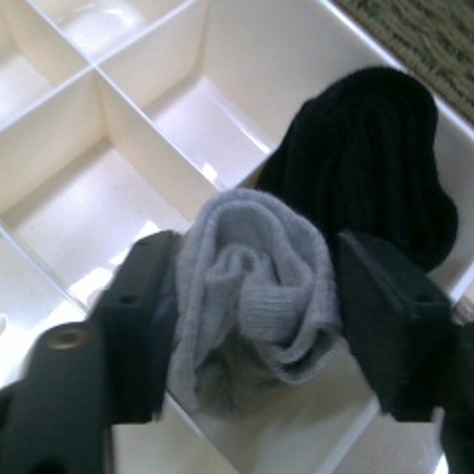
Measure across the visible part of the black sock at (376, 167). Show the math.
Actual size ≈ 5.7 cm
Opposite edges: (302, 105), (455, 234)
Size in pixels = √((455 − 302)² + (234 − 105)²) = 200 px
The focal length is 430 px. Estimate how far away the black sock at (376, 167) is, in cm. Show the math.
Distance = focal length × actual size / size in pixels = 430 × 5.7 / 200 = 12.3 cm
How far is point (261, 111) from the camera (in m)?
0.19
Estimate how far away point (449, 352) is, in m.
0.07
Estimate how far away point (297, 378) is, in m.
0.09
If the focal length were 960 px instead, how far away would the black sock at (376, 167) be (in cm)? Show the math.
Distance = focal length × actual size / size in pixels = 960 × 5.7 / 200 = 27.4 cm
